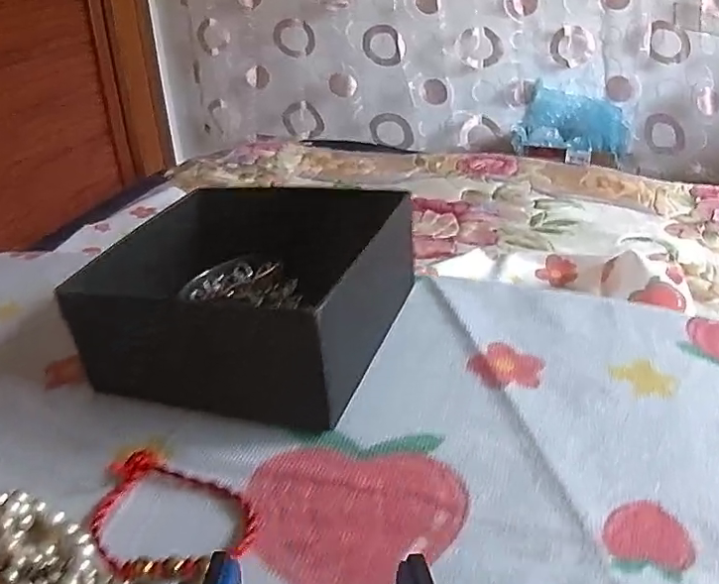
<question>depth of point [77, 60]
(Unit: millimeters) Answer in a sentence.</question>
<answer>The range from the camera to point [77, 60] is 1175 mm.</answer>
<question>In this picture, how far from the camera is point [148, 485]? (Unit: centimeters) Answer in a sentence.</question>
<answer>The camera is separated from point [148, 485] by 21.6 cm.</answer>
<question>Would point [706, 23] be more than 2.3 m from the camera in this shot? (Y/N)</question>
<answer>N</answer>
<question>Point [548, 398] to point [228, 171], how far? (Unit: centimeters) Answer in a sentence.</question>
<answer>Point [548, 398] and point [228, 171] sit about 122.9 cm from each other.</answer>
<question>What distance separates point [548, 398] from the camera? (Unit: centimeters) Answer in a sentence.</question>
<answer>The range from the camera to point [548, 398] is 24.8 cm.</answer>
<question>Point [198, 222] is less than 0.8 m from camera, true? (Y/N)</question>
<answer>Y</answer>
